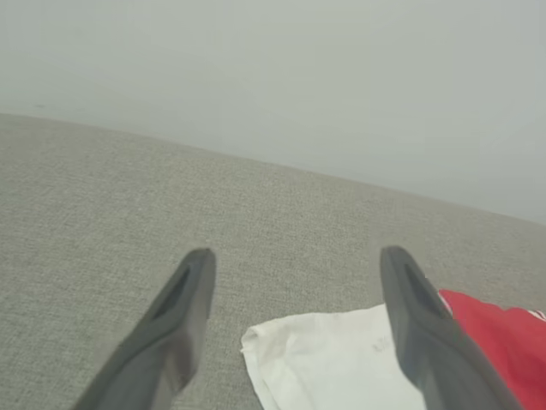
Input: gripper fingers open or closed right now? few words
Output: open, gap between them
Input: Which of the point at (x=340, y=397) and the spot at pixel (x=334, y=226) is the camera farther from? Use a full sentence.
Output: Of the point at (x=340, y=397) and the spot at pixel (x=334, y=226), the one sitting further away is the spot at pixel (x=334, y=226).
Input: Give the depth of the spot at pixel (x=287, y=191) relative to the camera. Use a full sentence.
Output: The spot at pixel (x=287, y=191) has a depth from the camera of 0.390 m.
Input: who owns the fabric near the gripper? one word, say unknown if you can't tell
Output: Unknown
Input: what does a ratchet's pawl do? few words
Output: stops the gear turning backwards
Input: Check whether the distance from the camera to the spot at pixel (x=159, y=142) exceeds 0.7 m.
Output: Nope
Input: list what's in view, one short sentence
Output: There is white cloth, red cloth with some white on it, a grey textured surface, a pale plain background and two gripper fingers.
